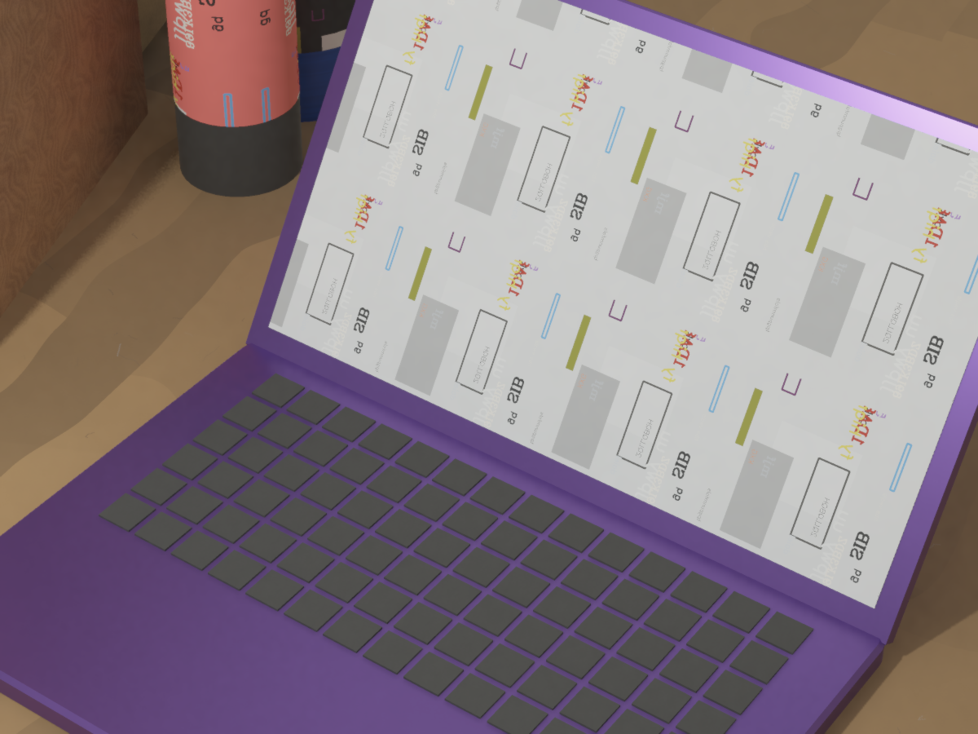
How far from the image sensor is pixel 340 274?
102.8 centimetres

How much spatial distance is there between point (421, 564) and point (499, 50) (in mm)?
215

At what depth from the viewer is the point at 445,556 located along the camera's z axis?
0.945 m

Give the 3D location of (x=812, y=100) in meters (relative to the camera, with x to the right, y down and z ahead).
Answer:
(0.124, -0.102, 0.924)

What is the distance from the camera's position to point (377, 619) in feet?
3.014

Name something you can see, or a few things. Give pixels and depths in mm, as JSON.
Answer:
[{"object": "laptop", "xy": [539, 406], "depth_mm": 982}]

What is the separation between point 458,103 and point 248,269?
16.4cm

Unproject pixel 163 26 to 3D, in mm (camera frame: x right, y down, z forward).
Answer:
(-173, -181, 1282)

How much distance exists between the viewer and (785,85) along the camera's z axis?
929 mm

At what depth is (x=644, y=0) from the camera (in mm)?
1307

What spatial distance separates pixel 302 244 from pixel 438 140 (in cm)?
7.9

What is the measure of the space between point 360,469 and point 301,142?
10.40 inches

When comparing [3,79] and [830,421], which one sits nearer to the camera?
[830,421]

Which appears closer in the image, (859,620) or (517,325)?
(859,620)

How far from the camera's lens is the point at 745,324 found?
93.8 cm

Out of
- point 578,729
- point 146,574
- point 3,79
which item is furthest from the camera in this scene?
point 3,79

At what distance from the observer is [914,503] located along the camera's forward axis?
906 mm

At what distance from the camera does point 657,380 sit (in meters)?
0.956
